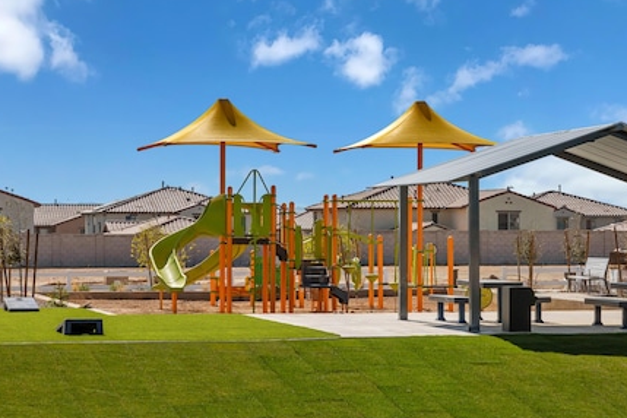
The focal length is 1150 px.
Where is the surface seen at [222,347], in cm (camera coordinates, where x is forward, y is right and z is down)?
(1302, -102, 156)

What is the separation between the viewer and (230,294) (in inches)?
790

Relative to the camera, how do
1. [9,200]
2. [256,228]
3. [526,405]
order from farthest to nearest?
[9,200] > [256,228] > [526,405]

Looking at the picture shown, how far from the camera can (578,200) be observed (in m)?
75.9

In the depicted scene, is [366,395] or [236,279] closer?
[366,395]

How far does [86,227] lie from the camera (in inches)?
2838

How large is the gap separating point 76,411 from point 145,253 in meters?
20.8

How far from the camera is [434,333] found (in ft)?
47.6

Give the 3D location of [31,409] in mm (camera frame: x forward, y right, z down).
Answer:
(10962, -2665, 1901)

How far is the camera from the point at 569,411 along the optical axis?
11495 millimetres

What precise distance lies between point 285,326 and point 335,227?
5967 millimetres

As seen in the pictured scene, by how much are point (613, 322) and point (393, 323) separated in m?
3.56

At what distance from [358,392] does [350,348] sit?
1436 mm

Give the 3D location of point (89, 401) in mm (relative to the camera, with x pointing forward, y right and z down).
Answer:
(11235, -2169, 1866)

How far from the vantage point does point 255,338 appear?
1369cm

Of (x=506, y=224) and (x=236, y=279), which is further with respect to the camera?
(x=506, y=224)

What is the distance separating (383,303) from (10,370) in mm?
12543

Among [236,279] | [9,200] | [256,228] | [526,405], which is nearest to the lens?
[526,405]

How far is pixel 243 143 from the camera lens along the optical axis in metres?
21.7

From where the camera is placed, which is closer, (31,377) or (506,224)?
(31,377)

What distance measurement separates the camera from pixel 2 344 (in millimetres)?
12994

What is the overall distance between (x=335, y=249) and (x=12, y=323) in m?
7.94

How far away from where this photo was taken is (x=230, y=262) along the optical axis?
67.8 ft
